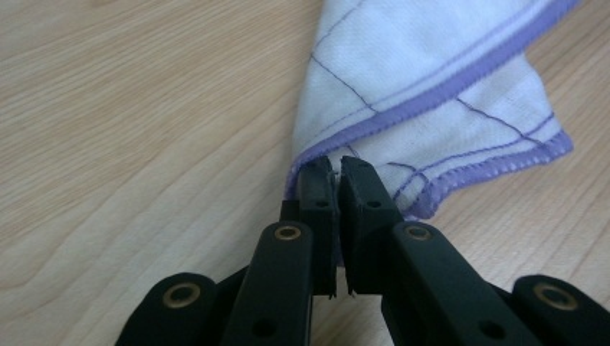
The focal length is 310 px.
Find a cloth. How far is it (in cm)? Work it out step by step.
Position in the image: (425, 103)
Endpoints: (298, 108), (550, 108)
Apparent size = 550 - 298 = 252 px
Real size ≈ 9.2 cm
Distance = focal length · real size / apparent size = 310 · 9.2 / 252 = 11.3 cm
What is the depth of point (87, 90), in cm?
13.2
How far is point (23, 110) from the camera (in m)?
0.129
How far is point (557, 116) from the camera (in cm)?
12.8
